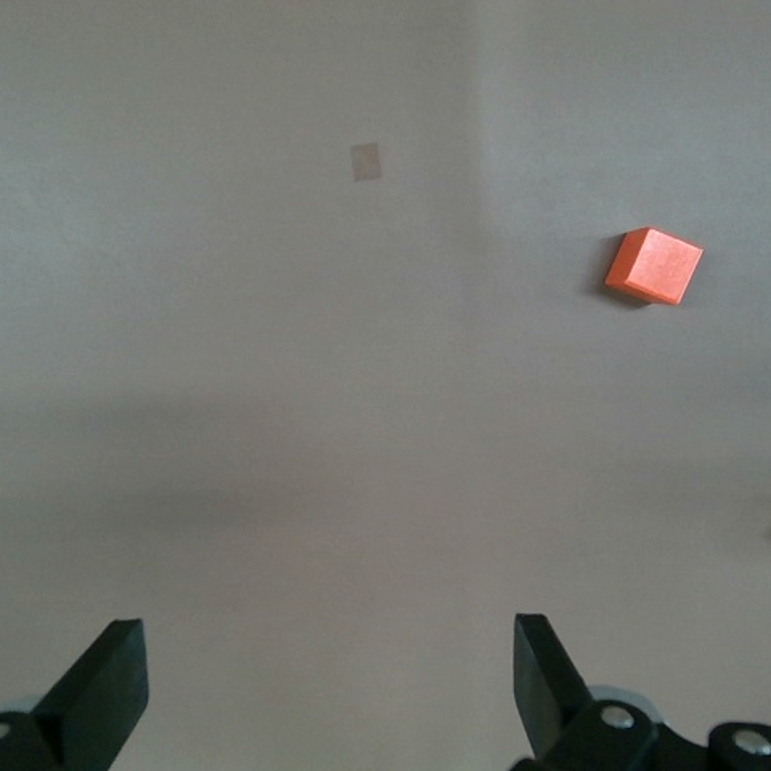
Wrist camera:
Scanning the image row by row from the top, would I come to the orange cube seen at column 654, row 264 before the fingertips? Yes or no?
Yes.

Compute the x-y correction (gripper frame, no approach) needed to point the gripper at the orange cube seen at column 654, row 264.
You'd move 9.2in to the right and 5.3in up.

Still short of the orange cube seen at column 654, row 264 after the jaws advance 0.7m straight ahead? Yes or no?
No.

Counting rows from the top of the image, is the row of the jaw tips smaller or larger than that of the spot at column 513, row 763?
The row number is smaller for the jaw tips.

